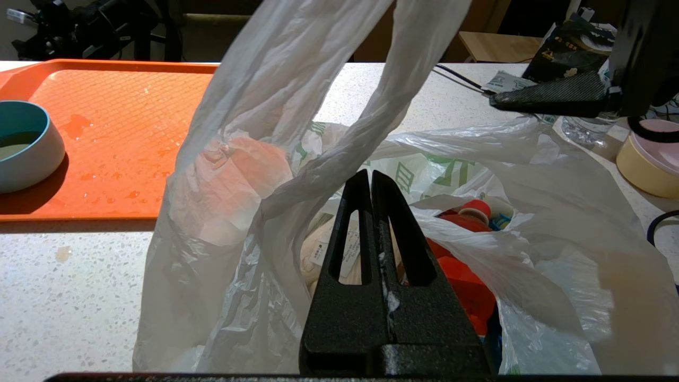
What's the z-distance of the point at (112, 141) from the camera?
447mm
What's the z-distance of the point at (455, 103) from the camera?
585mm
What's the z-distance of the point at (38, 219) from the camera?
363mm
